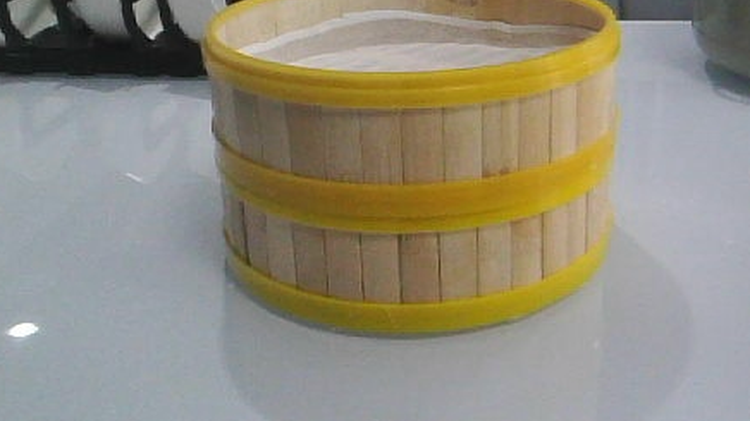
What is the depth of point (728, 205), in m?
0.533
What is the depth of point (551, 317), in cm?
42.0
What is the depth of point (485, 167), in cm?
37.7
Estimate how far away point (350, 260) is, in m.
0.389
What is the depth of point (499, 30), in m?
0.547
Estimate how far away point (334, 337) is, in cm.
40.6
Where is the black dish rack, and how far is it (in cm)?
(35, 36), 84.1 cm
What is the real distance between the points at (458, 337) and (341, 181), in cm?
9.4
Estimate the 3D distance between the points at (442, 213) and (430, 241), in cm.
1.5
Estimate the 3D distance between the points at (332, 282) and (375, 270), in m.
0.023
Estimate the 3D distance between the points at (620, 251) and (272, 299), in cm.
19.3
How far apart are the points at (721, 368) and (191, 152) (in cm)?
40.7
